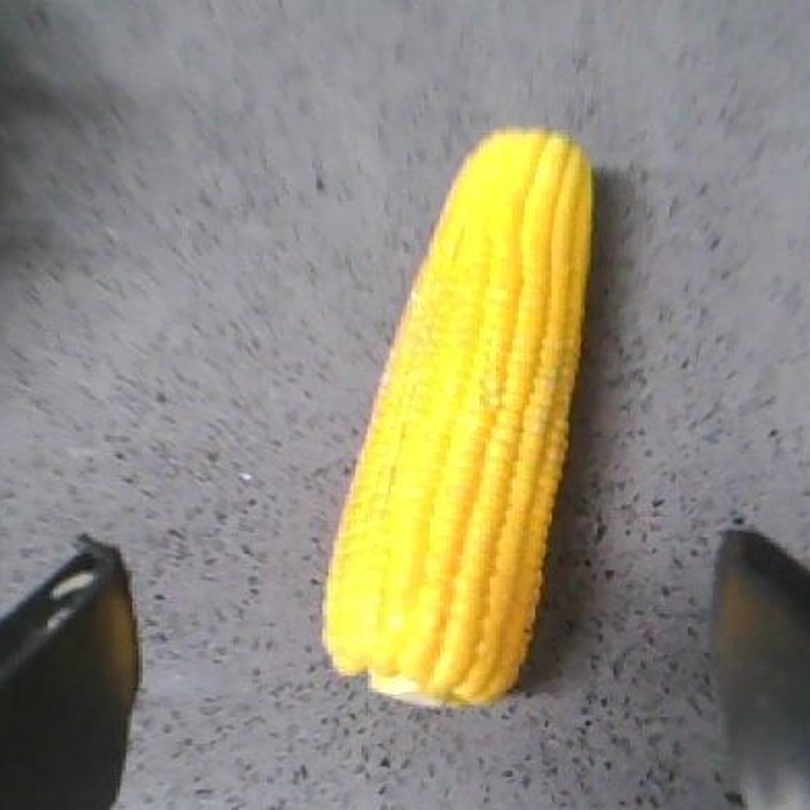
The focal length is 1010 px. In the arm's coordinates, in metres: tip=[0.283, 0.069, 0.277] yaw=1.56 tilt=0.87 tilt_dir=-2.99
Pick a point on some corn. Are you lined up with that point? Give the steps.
Corn: at (437, 563)
Going straight down, the gripper lands at: (549, 753)
Error right in the image ~ -0.017 m
Error up in the image ~ 0.036 m
Image right, in the arm's axes = (cos(yaw), sin(yaw)) = (cos(1.56), sin(1.56)) = (0.011, 1.000)
Image up, in the arm's axes = (-sin(yaw), cos(yaw)) = (-1.000, 0.011)
Move = error right * image right + error up * image up = -0.017 * (0.011, 1.000) + 0.036 * (-1.000, 0.011) = (-0.036, -0.017) m
Target = tip + move = (0.283, 0.069) + (-0.036, -0.017) = (0.247, 0.052) m
Length of the move = sqrt((-0.036)**2 + (-0.017)**2) = 0.040 m
Lined up (within 0.02 m)? 0.040 >= 0.02, so no
